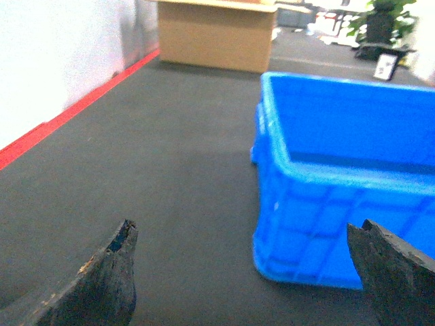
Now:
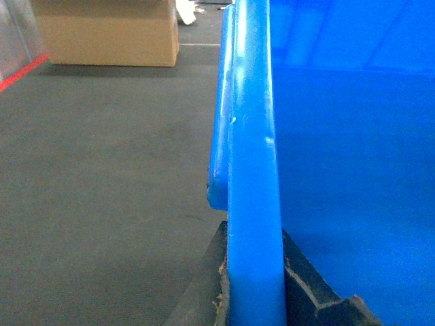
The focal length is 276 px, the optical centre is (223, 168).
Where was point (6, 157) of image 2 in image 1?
[146, 124]
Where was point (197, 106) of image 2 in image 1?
hidden
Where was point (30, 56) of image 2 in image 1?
[142, 53]
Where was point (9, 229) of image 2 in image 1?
[166, 174]
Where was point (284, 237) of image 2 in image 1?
on the gripper
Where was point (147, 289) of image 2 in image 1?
hidden
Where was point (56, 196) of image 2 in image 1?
[194, 156]
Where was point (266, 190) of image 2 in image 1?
moved
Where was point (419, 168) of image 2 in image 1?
out of view
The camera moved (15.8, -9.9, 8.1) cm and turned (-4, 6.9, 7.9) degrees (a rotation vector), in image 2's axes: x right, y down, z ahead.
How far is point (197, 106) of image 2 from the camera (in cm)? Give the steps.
In image 1: hidden, so can't triangulate
Depth by eye ≈ 77.7 cm
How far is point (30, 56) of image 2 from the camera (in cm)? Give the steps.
In image 1: (142, 53)
Lens distortion: small
Without the rotation = (142, 53) rotated by (4, -6.9, -7.9) degrees = (83, 39)
Parallax in x = 83 − 30 = 53 px
Pixels from centre = 83 − 223 = -140 px
Depth = (focal length × move right − pixels from centre × move ahead) ÷ parallax = (276 × 15.8 − (-140) × 8.1) ÷ 53 = (4360.8 − (-1134)) ÷ 53 = 5494.8 ÷ 53 = 103.7 cm
